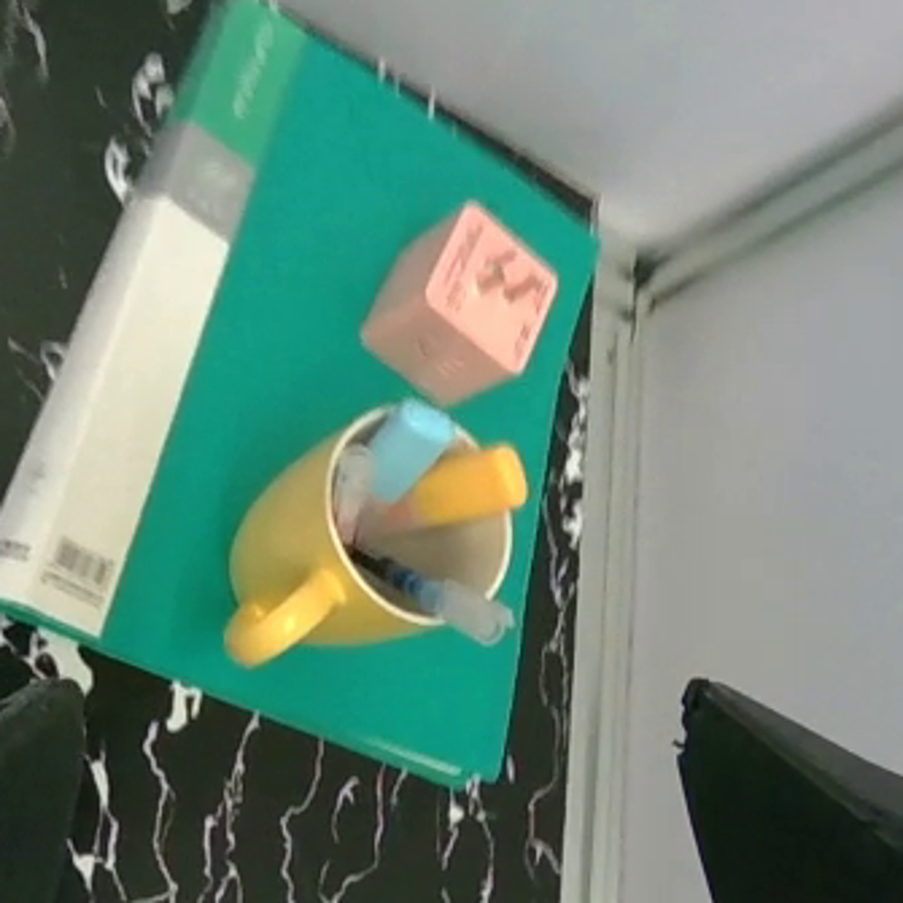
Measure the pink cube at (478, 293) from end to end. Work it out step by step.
Real size: about 8.1 cm
Edge pixels: (405, 376), (521, 245)
Size in the image = sqrt((521 - 405)^2 + (376 - 245)^2) = 175 px
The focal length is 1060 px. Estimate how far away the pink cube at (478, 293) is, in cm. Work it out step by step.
Distance from the camera = focal length * real size / size in the image = 1060 * 8.1 / 175 = 49.1 cm
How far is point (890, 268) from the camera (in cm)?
54.0
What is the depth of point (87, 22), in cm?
46.7
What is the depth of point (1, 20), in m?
0.445
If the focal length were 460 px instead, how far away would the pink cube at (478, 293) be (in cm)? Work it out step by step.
Distance from the camera = focal length * real size / size in the image = 460 * 8.1 / 175 = 21.3 cm
